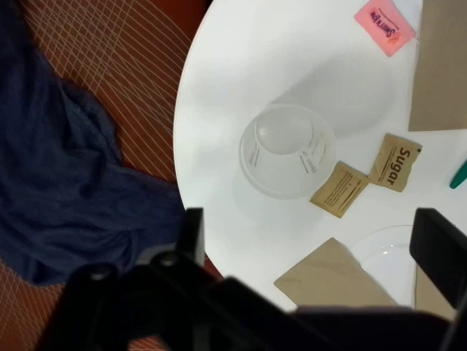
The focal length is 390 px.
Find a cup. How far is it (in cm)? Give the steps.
Location: (287, 154)
Edges: (254, 186), (321, 117)
Apparent size = sqrt((321 - 254)^2 + (186 - 117)^2) = 96 px
Actual size ≈ 11.8 cm
Distance from the camera = focal length * actual size / apparent size = 390 * 11.8 / 96 = 47.9 cm
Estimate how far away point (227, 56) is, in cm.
44.4
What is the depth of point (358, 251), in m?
0.509
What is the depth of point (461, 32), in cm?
41.3
